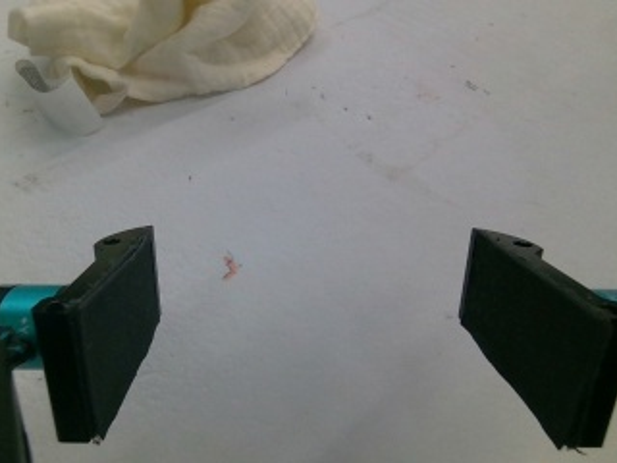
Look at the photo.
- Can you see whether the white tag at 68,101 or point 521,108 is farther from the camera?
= point 521,108
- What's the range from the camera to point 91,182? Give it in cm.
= 18.9
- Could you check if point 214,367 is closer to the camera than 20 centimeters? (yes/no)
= Yes
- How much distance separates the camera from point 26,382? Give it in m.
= 0.127
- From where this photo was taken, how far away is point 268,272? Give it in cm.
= 16.9
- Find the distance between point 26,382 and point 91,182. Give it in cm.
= 9.6
